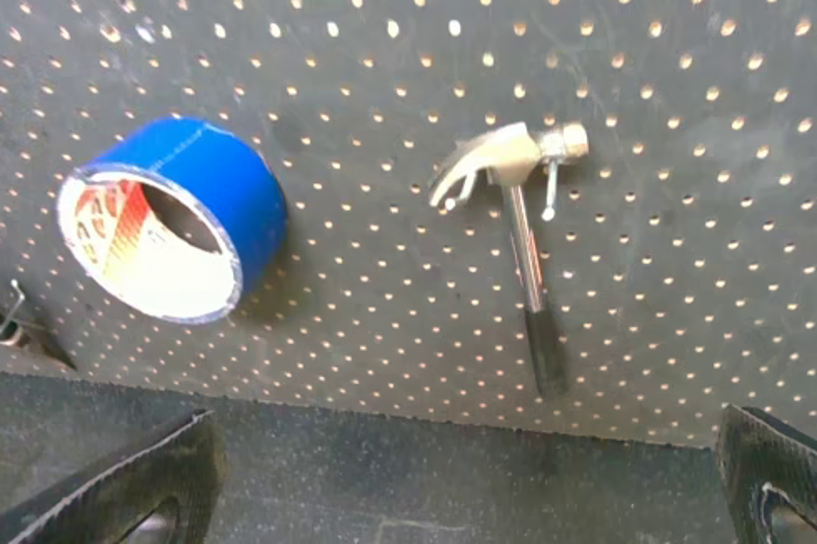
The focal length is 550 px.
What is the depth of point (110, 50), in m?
0.250
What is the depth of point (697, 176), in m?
0.239
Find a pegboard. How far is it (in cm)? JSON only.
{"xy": [771, 241], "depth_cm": 25.5}
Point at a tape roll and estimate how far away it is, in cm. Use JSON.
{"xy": [190, 261], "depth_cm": 30.4}
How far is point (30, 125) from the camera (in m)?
0.284
